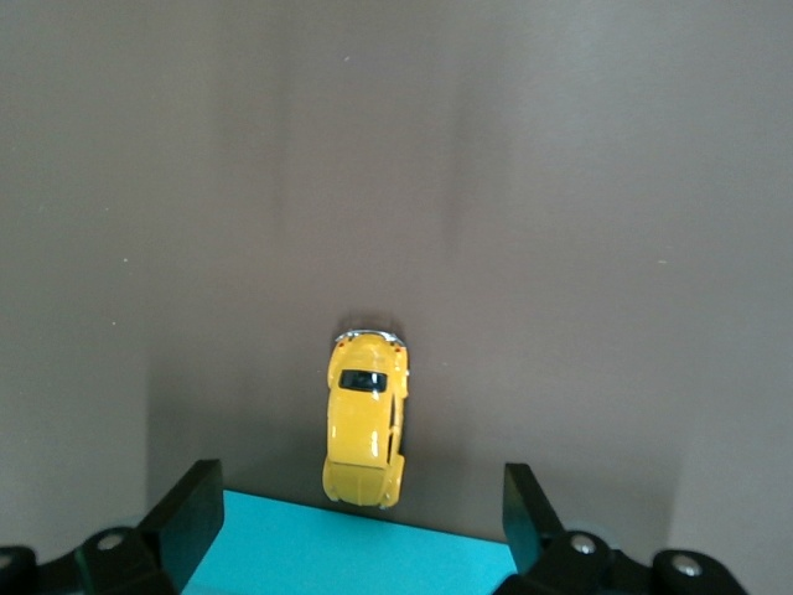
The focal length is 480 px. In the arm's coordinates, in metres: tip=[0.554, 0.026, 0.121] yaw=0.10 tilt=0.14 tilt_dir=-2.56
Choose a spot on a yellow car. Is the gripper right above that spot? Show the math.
Yellow car: pixel (367, 371)
Going straight down, the gripper lands at: (402, 369)
Error right in the picture ≈ -0.018 m
Error up in the picture ≈ 0.002 m
Picture right, in the arm's axes = (cos(yaw), sin(yaw)) = (cos(0.10), sin(0.10)) = (0.995, 0.100)
Picture up, in the arm's axes = (-sin(yaw), cos(yaw)) = (-0.100, 0.995)
Move = error right * picture right + error up * picture up = -0.018 * (0.995, 0.100) + 0.002 * (-0.100, 0.995) = (-0.018, 0.000) m
Goal = tip + move = (0.554, 0.026) + (-0.018, 0.000) = (0.536, 0.026) m
Distance to move = sqrt((-0.018)^2 + 0.000^2) = 0.018 m
Lined up (within 0.02 m)? 0.018 < 0.02, so yes
